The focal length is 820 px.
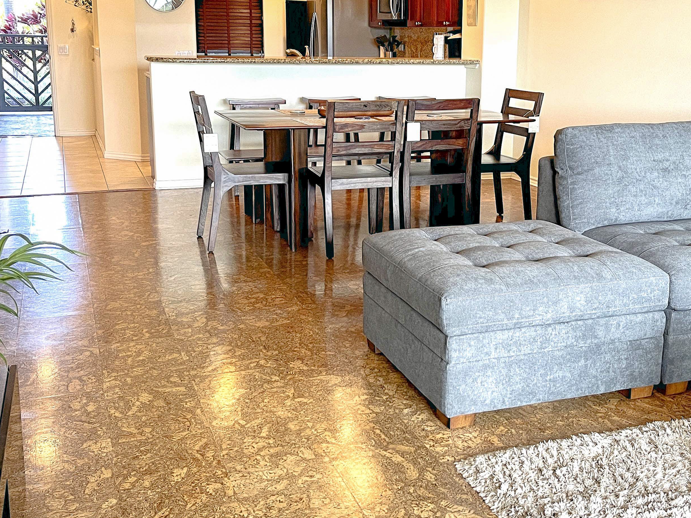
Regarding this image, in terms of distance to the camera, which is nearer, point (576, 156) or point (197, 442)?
point (197, 442)

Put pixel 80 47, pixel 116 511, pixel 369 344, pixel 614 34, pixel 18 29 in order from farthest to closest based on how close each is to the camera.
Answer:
pixel 18 29
pixel 80 47
pixel 614 34
pixel 369 344
pixel 116 511

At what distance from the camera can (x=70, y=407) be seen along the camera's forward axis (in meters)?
2.79

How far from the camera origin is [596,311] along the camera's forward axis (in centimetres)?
258

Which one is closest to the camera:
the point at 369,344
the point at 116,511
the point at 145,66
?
the point at 116,511

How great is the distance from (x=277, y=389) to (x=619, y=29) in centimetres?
407

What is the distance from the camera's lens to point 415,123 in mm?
4536

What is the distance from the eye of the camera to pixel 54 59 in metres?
9.71

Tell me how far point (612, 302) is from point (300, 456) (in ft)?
3.54

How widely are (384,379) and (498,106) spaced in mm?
4734

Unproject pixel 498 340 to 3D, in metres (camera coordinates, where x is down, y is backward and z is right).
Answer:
(0.25, -2.51, 0.47)

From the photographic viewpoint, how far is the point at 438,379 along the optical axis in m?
2.54

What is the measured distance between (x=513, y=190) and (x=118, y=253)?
11.1 feet

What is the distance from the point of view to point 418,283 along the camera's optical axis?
2.61 meters

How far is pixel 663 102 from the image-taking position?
17.3 ft

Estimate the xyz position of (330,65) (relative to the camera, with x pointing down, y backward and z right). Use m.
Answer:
(-1.63, -6.86, -0.13)

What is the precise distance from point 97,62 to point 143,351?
20.2ft

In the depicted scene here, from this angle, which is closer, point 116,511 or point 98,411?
point 116,511

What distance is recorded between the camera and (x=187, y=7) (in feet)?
25.8

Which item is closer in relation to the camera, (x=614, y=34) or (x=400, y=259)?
(x=400, y=259)

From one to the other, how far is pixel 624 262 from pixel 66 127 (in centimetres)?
859

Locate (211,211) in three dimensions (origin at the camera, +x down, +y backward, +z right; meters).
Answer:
(-0.31, -5.41, -0.86)

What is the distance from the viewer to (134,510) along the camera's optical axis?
2.20 m
